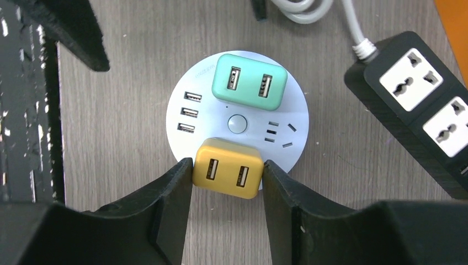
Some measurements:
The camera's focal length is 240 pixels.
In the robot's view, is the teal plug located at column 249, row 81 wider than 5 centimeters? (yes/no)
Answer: no
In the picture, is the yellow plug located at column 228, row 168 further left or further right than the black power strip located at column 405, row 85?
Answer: left
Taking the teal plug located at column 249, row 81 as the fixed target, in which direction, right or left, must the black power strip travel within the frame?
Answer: left
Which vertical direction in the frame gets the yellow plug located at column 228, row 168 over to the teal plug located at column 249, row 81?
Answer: up
